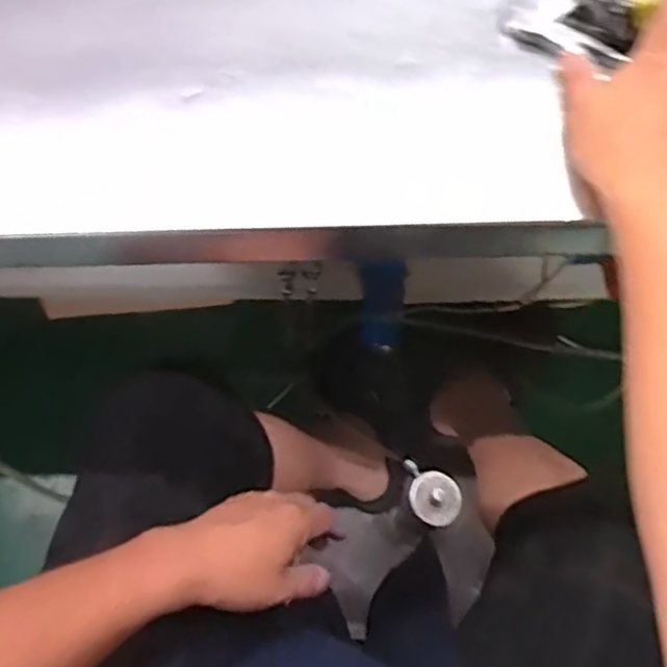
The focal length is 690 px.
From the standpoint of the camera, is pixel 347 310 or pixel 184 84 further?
pixel 347 310

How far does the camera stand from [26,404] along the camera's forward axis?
1217mm

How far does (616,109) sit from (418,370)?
2.256ft

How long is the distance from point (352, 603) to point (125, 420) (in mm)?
622

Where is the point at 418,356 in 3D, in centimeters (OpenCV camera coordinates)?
(12.9, 2.2, 108.5)

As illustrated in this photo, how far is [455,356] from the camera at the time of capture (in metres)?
1.067

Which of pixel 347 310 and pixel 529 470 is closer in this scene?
pixel 529 470

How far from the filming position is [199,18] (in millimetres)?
504

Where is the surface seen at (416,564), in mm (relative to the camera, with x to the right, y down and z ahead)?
(95, 250, 881)

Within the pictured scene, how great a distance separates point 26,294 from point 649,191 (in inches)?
37.51

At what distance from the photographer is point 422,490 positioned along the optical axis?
0.603 meters

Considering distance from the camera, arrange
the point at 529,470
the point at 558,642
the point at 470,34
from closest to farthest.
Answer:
the point at 470,34
the point at 558,642
the point at 529,470

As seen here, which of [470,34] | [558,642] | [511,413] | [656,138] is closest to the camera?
[656,138]

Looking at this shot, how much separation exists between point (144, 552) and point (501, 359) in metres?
0.654

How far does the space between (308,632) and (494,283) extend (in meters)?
0.470

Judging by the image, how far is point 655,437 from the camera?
34.9 cm

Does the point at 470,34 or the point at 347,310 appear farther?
the point at 347,310

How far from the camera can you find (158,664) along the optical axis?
572 mm

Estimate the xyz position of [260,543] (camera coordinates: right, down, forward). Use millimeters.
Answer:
(-54, 144, 554)

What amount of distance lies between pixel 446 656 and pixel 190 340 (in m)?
0.659

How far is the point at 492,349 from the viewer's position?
1045 mm

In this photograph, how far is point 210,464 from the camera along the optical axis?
64.1cm

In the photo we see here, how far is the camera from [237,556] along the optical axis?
543mm
